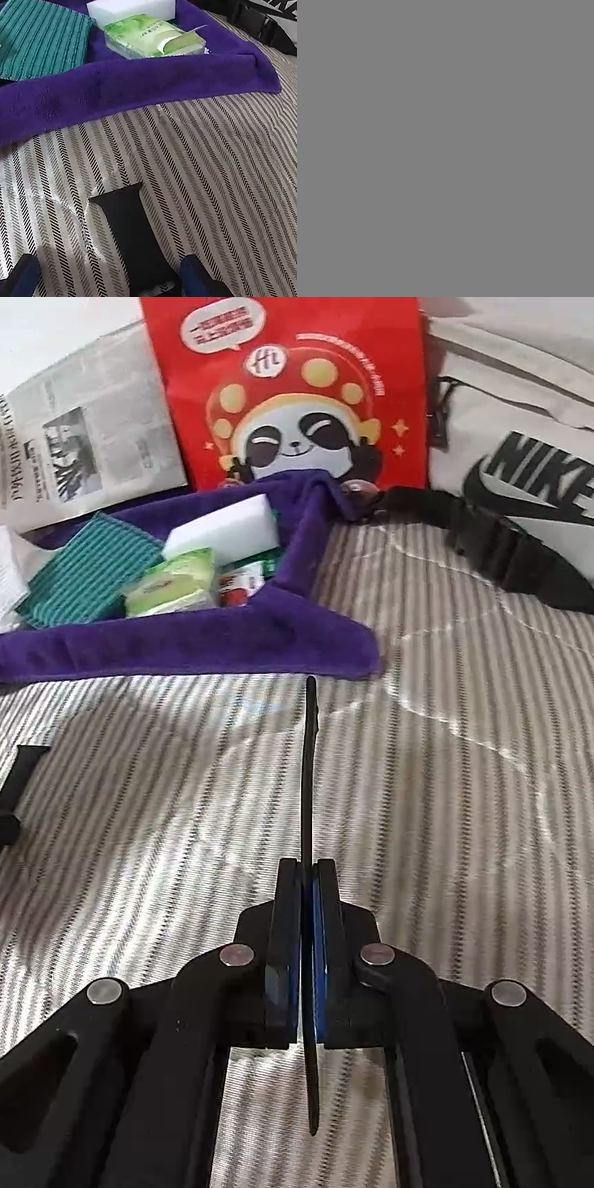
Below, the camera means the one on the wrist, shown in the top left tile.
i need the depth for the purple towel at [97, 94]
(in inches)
Its depth is about 5.6 inches.
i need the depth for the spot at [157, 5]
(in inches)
Its depth is about 8.3 inches.
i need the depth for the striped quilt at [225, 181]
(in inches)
Its depth is about 5.7 inches.
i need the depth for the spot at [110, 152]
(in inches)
Its depth is about 5.7 inches.
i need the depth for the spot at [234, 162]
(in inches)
Its depth is about 6.1 inches.
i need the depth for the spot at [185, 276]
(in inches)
Its depth is about 3.9 inches.
